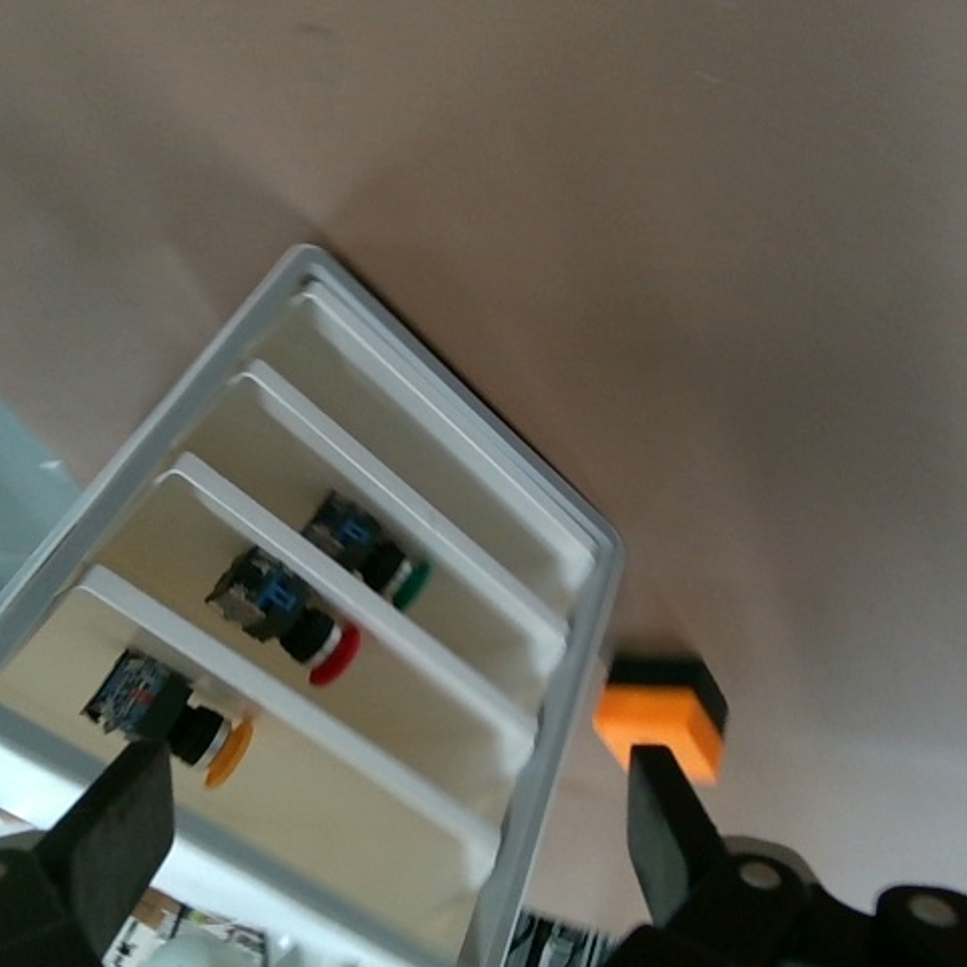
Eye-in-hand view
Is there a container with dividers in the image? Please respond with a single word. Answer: Yes
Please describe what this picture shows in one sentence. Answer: A robot gripper is positioned above a brownish surface holding a light-coloured divided tray with three push-button switches in its compartments, while an orange and black block lies beside the tray.
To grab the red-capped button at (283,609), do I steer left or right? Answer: left
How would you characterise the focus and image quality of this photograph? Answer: Slightly soft and grainy.
